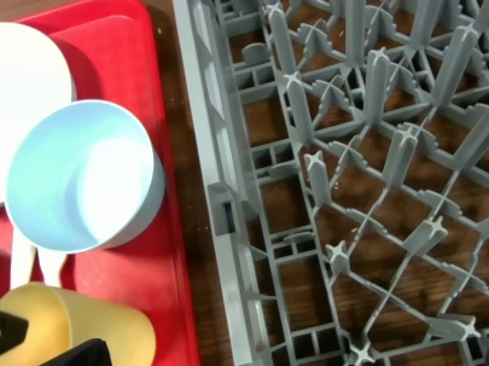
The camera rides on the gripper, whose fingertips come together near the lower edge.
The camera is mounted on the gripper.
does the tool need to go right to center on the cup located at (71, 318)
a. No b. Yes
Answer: a.
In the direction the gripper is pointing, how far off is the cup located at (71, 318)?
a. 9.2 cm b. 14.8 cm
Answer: a.
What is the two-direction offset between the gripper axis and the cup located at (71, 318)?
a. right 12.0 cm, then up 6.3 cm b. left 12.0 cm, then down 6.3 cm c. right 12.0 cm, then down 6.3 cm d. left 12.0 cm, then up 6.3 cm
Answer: b.
